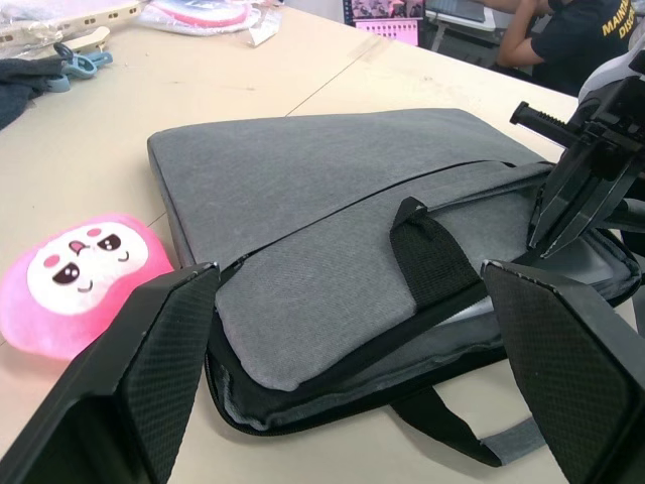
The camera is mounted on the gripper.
pixel (182, 287) depth estimate:
7.9 centimetres.
farther from lens, pixel (597, 359) or pixel (438, 457):
Pixel (438, 457).
far object pixel (275, 16) vs pixel (573, 216):
Pixel (275, 16).
camera-to-pixel (295, 262) distance:
21.7 centimetres.
